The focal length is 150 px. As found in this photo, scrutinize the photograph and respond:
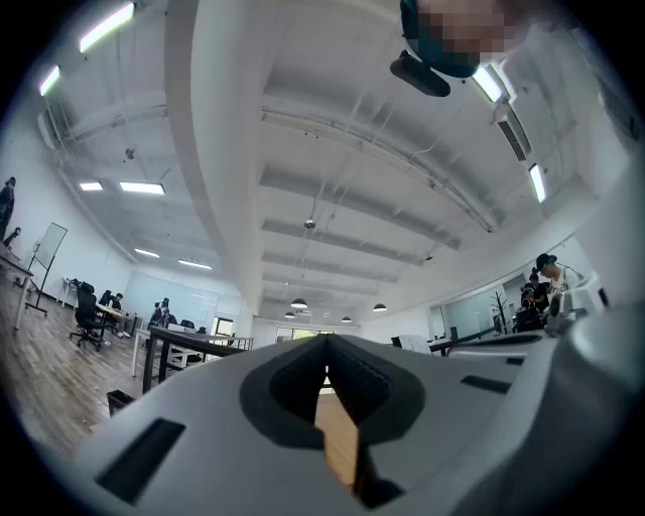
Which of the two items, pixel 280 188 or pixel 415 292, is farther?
pixel 415 292

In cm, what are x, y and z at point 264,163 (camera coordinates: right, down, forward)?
(-101.0, -161.7, 228.9)

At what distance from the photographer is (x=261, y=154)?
6.907ft

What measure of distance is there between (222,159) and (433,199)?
3.60 m

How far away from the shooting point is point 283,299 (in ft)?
21.65

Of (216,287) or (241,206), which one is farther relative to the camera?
(216,287)

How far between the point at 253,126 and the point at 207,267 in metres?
4.45

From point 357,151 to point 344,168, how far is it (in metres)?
0.36

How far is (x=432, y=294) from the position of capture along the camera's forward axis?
4.74 meters

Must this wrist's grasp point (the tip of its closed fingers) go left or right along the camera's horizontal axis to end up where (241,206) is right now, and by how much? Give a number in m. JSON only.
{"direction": "left", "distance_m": 1.212}

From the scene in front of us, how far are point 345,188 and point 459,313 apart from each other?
21.509 ft

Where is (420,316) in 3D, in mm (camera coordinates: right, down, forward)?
(3709, 2275, 4990)

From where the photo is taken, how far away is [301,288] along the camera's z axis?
6.21 metres

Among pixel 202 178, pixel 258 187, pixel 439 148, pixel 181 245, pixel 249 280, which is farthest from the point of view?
pixel 181 245

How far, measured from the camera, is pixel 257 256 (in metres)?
4.24

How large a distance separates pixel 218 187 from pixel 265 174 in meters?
1.53

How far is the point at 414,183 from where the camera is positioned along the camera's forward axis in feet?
7.97

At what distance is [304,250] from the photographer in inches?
172.60

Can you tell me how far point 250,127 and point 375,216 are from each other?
263.0 cm

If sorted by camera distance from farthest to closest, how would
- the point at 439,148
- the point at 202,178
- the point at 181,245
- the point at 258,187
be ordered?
1. the point at 181,245
2. the point at 258,187
3. the point at 439,148
4. the point at 202,178

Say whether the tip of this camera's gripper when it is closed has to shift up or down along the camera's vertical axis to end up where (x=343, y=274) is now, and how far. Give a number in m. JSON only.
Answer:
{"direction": "down", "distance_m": 0.577}

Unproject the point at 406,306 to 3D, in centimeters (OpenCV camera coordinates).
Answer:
(324.2, 193.2, 532.6)

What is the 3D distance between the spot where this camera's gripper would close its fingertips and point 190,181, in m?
1.52

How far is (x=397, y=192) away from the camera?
2.67 m

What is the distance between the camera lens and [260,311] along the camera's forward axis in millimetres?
6009

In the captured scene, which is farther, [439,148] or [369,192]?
[369,192]

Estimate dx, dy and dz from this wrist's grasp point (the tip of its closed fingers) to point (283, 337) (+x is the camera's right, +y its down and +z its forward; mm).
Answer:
(-1636, 3253, 5649)
